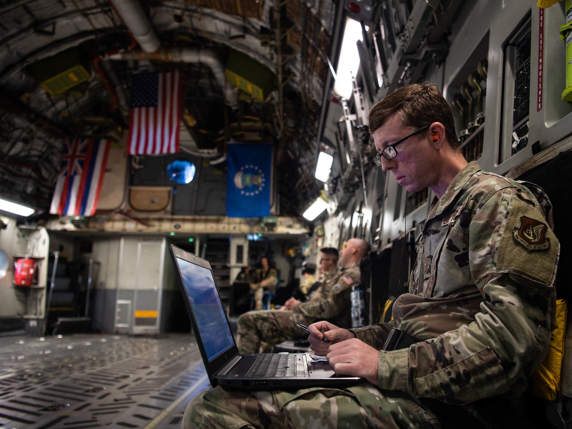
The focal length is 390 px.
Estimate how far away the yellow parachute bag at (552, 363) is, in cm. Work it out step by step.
Opposite edges: (558, 299), (545, 400)
Real size ≈ 30.5 cm
Size in pixels = √((558 - 545)² + (400 - 299)²) = 102 px
Distance = focal length · real size / size in pixels = 390 · 30.5 / 102 = 116.6 cm
